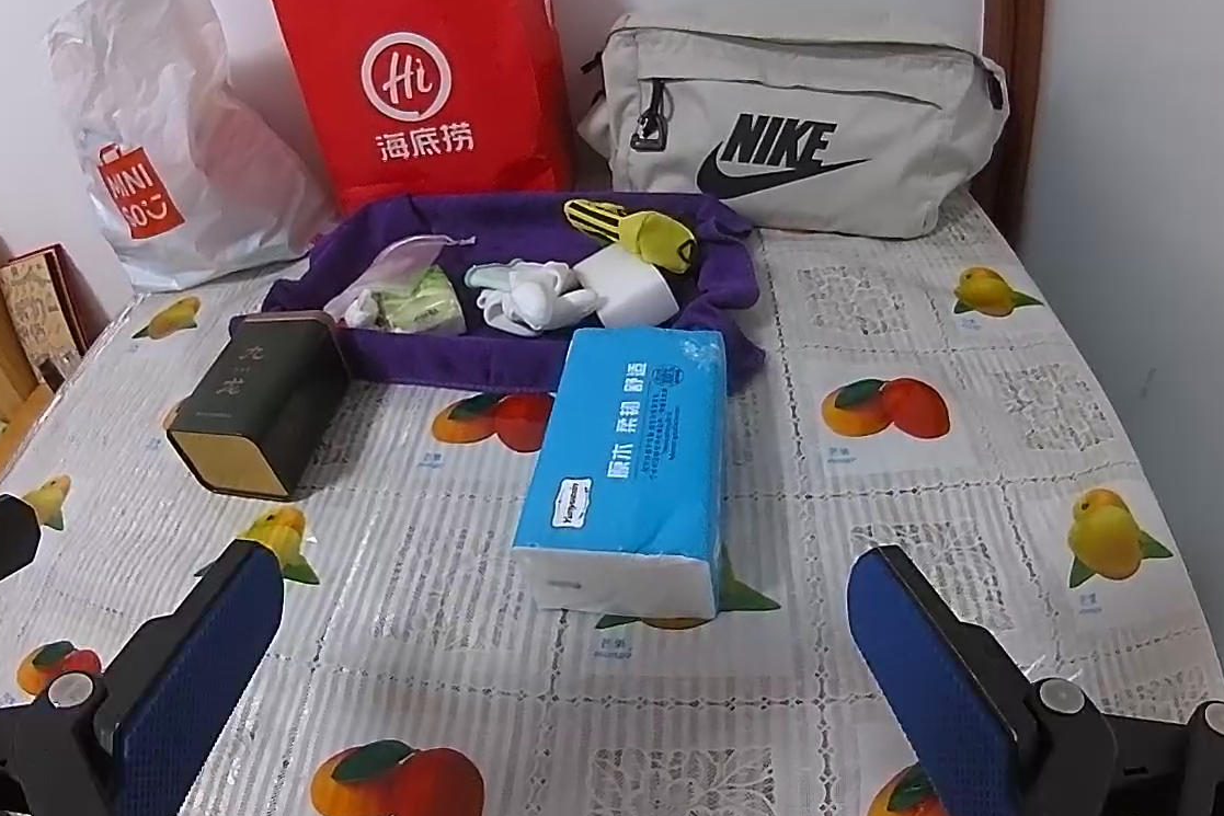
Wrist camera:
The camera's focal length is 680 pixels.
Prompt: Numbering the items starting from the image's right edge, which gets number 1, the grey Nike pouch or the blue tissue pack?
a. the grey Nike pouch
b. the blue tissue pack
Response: a

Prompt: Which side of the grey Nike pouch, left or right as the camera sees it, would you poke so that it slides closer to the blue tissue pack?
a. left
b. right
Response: b

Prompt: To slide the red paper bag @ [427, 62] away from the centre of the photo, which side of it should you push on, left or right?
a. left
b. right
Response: b

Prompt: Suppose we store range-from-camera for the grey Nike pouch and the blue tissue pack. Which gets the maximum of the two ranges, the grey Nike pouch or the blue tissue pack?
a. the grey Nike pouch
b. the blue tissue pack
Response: a

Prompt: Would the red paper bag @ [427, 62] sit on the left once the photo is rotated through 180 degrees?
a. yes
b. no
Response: b

